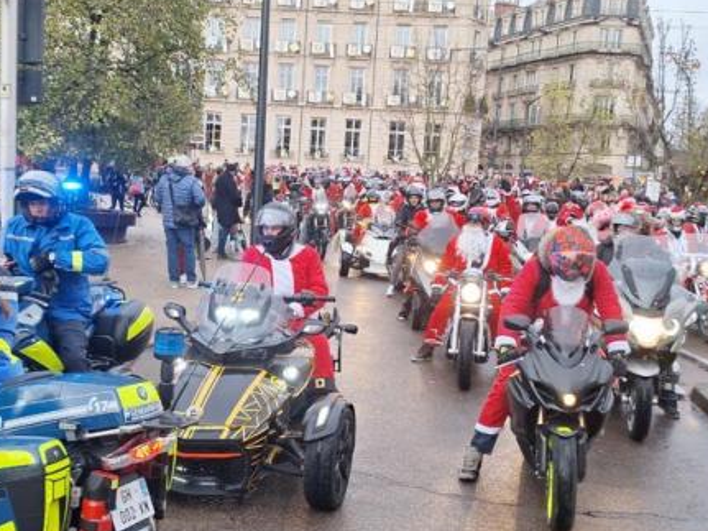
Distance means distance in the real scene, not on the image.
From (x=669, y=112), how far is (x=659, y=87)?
0.93 metres

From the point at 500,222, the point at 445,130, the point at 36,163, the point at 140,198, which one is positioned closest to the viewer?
the point at 500,222

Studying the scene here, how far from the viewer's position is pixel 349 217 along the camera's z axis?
22.6 m

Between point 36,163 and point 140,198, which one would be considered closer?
point 36,163

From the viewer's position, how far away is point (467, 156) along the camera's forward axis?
212ft

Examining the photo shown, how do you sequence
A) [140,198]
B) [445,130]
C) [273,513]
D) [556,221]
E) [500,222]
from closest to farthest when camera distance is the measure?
[273,513] < [500,222] < [556,221] < [140,198] < [445,130]

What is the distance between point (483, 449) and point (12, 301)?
11.5 ft

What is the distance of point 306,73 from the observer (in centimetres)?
6923

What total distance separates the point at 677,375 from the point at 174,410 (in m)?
5.55

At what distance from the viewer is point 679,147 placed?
103 ft

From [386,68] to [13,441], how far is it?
67098 mm

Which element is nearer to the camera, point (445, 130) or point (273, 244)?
point (273, 244)

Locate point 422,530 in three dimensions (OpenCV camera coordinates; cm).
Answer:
(39, 150, 554)

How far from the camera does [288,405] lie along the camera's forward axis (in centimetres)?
569

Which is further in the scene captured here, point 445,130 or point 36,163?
point 445,130

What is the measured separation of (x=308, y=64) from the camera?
2726 inches

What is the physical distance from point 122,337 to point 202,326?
1.48m

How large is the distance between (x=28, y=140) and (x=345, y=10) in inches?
2133

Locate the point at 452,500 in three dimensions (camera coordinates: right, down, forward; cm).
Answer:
(61, 146, 610)

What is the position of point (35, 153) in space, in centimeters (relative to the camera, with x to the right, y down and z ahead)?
(-575, -202, 1742)

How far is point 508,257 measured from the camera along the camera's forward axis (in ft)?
34.0

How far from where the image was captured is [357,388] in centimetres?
908

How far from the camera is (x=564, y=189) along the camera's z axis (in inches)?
1094
